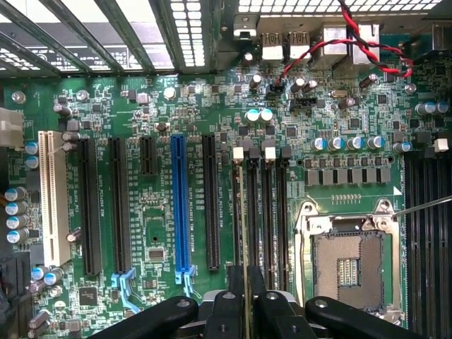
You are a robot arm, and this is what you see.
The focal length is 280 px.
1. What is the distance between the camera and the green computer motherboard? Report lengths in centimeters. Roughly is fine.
20 cm
